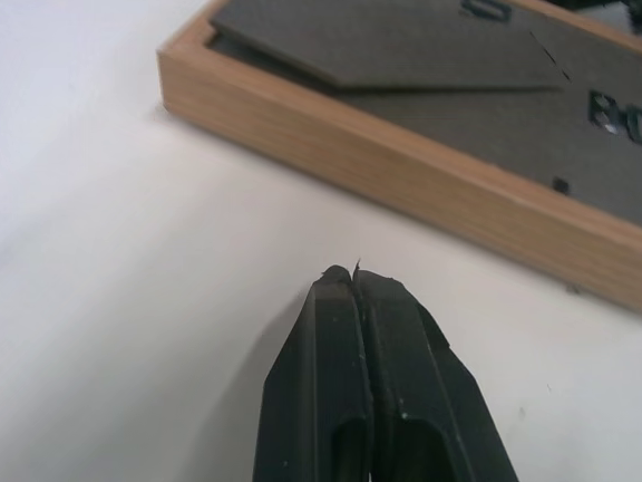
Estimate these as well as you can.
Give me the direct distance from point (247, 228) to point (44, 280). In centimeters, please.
5 centimeters
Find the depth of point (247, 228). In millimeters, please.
125 millimeters
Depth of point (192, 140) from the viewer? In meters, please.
0.14 meters
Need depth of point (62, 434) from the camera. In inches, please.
4 inches
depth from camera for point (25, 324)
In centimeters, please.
10 centimeters
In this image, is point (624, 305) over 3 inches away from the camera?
yes
